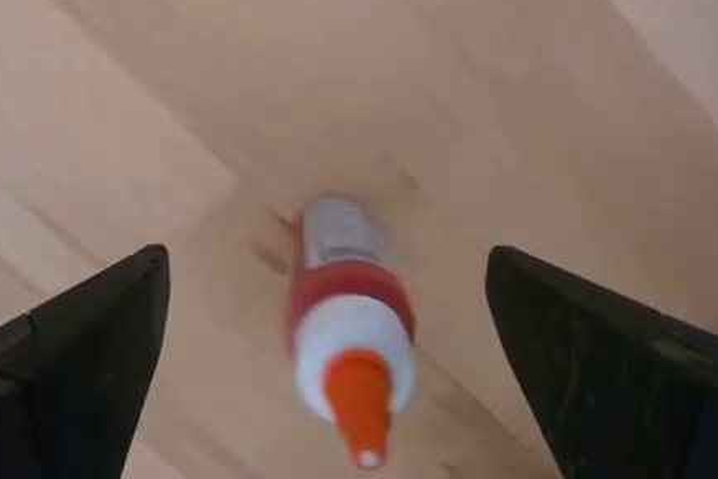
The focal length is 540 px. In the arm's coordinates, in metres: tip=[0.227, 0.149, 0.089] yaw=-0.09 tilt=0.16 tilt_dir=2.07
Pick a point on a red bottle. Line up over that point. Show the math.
Red bottle: pixel (340, 318)
Spot straight below the gripper: (342, 173)
Gap right in the image ≈ 0.000 m
Gap up in the image ≈ -0.019 m
Image right, in the arm's axes = (cos(yaw), sin(yaw)) = (cos(-0.09), sin(-0.09)) = (0.996, -0.090)
Image up, in the arm's axes = (-sin(yaw), cos(yaw)) = (0.090, 0.996)
Move = gap right × image right + gap up × image up = 0.000 × (0.996, -0.090) + (-0.019) × (0.090, 0.996) = (-0.002, -0.019) m
Target = tip + move = (0.227, 0.149) + (-0.002, -0.019) = (0.225, 0.130) m
Length of the move = √((-0.002)² + (-0.019)²) = 0.019 m
Lined up to begin with (within 0.02 m)? 0.019 < 0.02, so yes
